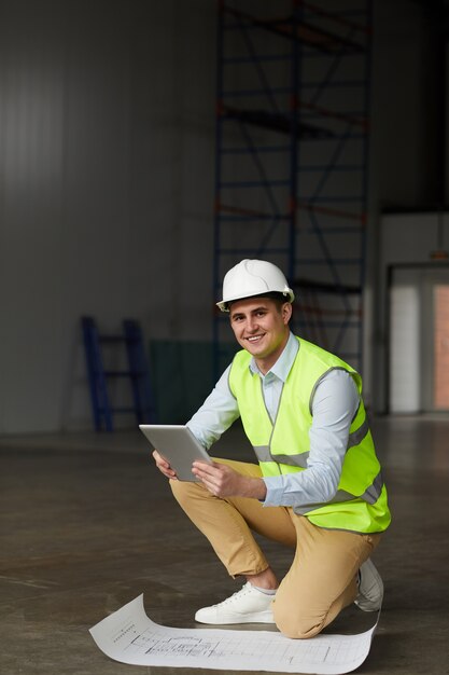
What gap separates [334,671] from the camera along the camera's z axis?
452cm

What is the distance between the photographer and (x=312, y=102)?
904 inches

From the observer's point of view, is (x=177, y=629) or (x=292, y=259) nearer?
(x=177, y=629)

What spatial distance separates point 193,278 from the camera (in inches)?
797

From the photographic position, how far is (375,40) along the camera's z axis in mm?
24875

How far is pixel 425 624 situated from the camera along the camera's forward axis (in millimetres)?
5371

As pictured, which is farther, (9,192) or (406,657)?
(9,192)

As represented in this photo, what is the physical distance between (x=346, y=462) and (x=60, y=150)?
1319 centimetres

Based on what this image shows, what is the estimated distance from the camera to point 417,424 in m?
21.1

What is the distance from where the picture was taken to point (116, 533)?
8.07 metres

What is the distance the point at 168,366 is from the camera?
1964 cm

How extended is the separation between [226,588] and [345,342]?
17.7 metres

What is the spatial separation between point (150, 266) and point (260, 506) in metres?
14.2

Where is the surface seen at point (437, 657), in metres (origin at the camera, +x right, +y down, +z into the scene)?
(0.81, 1.22, 4.80)

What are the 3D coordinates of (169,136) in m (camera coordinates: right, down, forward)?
(-0.86, -3.15, 19.72)

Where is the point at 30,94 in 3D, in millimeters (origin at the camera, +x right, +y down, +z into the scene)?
(-2606, -3265, 16906)

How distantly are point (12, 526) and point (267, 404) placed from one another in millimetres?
3705

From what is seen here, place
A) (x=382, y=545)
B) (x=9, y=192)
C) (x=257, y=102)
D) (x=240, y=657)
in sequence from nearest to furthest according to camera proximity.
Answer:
1. (x=240, y=657)
2. (x=382, y=545)
3. (x=9, y=192)
4. (x=257, y=102)

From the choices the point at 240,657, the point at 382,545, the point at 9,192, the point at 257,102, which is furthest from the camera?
the point at 257,102

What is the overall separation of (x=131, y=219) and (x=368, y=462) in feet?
46.7

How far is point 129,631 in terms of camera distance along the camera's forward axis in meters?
5.00

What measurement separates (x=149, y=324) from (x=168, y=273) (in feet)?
3.04
